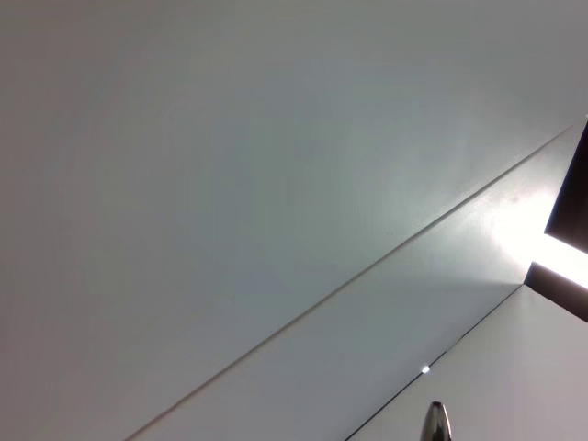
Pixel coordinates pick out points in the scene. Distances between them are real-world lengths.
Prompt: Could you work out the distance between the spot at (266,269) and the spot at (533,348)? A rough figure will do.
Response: 0.71 meters

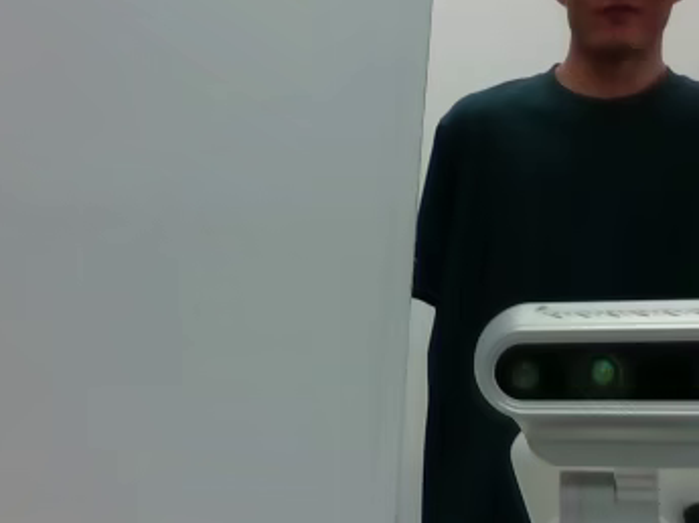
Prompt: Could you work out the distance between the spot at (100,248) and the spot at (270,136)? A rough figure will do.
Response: 0.13 meters

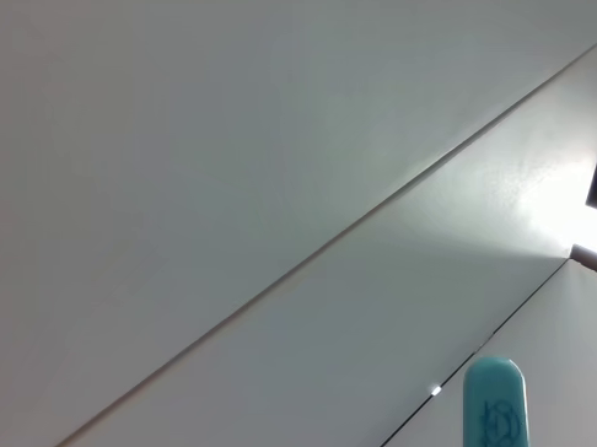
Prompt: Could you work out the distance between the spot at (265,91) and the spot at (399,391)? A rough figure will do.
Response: 0.50 meters

